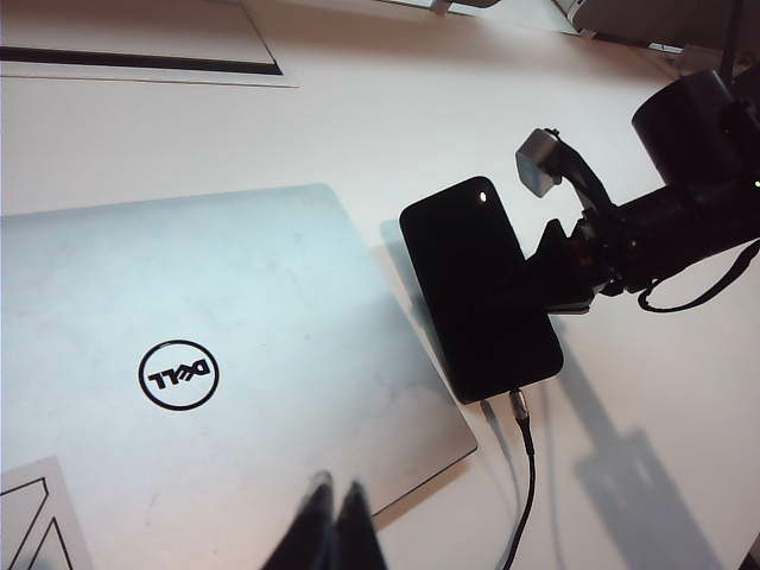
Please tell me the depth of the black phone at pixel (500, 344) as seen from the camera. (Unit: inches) About 15.3 inches.
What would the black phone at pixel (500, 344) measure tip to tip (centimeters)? That's around 15.9 centimeters.
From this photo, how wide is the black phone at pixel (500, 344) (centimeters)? It measures about 7.2 centimeters.
